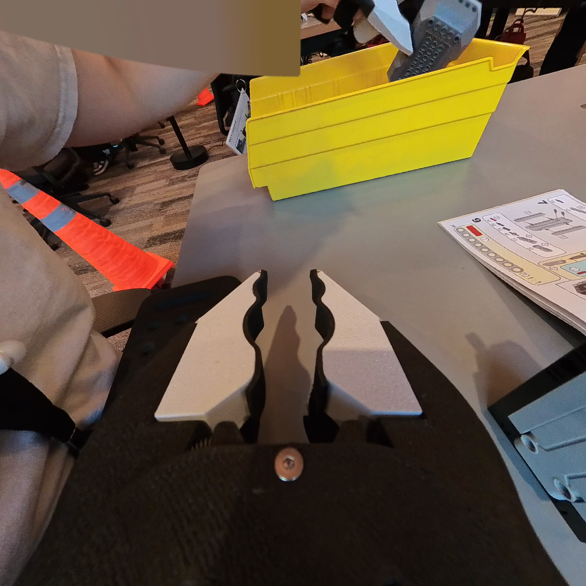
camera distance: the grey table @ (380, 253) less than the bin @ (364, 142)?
yes
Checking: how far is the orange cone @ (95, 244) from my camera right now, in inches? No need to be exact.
43 inches
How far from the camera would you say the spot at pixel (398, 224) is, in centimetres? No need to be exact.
26 centimetres
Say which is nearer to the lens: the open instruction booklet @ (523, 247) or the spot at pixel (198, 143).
the open instruction booklet @ (523, 247)
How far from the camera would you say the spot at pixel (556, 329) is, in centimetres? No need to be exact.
16 centimetres
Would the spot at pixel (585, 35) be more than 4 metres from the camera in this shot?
no
